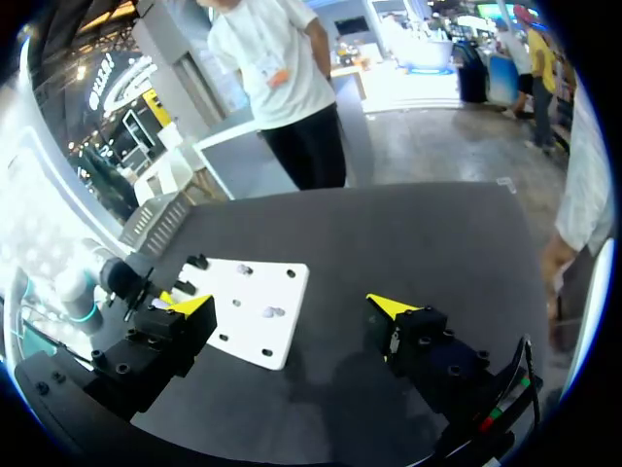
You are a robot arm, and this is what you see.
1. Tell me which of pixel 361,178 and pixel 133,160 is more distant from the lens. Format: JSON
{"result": "pixel 133,160"}
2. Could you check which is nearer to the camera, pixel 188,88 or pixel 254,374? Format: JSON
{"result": "pixel 254,374"}
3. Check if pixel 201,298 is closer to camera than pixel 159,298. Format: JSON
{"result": true}
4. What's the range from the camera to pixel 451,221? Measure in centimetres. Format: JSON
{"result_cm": 25.2}
